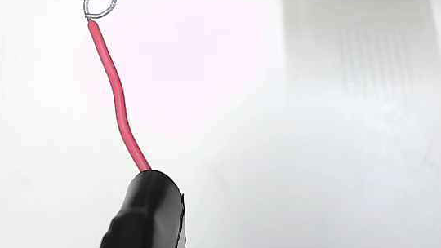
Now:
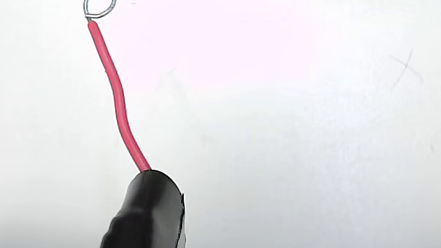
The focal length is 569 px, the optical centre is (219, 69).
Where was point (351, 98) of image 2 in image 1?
[371, 190]
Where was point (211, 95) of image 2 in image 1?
[247, 191]
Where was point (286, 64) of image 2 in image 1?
[313, 160]
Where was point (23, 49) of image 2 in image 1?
[73, 145]
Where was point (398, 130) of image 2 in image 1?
[412, 217]
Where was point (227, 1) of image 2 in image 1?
[260, 100]
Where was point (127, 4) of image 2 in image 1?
[168, 103]
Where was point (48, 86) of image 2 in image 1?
[99, 181]
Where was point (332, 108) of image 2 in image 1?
[354, 200]
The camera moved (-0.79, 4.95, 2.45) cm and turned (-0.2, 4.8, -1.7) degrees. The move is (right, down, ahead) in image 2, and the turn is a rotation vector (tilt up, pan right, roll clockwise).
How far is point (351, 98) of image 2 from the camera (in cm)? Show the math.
Match in image 1: (371, 190)
Lens distortion: too large to triangulate
Estimated depth ≈ 25.2 cm
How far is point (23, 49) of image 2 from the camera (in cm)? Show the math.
Match in image 1: (73, 145)
Lens distortion: too large to triangulate
Estimated depth ≈ 27.6 cm
